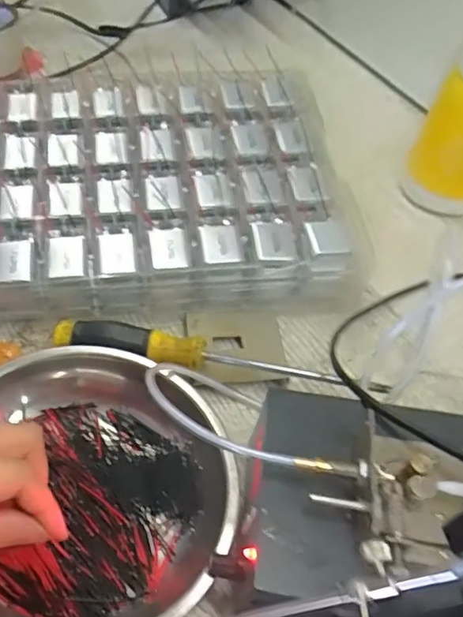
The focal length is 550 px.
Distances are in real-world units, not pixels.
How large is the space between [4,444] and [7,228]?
215 mm

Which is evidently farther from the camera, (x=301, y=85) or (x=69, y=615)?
(x=301, y=85)

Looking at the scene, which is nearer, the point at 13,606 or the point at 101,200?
the point at 13,606

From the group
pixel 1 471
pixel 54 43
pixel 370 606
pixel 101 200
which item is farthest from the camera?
pixel 54 43

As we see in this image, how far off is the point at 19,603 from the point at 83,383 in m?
0.133

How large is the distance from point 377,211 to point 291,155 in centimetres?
8.6

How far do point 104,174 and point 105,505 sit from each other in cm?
26.2

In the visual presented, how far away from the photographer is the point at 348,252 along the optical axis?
422 millimetres

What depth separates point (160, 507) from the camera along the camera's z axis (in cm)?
31.7

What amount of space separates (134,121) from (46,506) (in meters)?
0.353

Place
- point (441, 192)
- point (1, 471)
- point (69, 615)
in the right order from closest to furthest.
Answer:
point (1, 471), point (69, 615), point (441, 192)

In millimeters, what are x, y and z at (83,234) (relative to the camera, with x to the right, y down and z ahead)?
(-112, -53, 416)

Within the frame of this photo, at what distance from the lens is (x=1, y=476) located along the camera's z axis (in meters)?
0.234

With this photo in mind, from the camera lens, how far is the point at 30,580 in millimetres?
275

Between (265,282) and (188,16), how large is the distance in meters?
0.430

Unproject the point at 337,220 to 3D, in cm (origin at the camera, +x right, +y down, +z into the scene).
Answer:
(7.3, -5.9, 44.8)

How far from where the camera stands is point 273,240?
1.396ft

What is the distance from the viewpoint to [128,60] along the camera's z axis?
2.148ft

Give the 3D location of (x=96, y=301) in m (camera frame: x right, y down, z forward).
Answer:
(-0.099, -0.003, 0.401)

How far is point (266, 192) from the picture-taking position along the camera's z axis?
0.456 meters

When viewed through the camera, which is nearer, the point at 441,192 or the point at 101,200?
the point at 101,200

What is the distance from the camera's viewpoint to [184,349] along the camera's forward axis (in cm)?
36.5

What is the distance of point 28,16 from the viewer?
2.174 ft
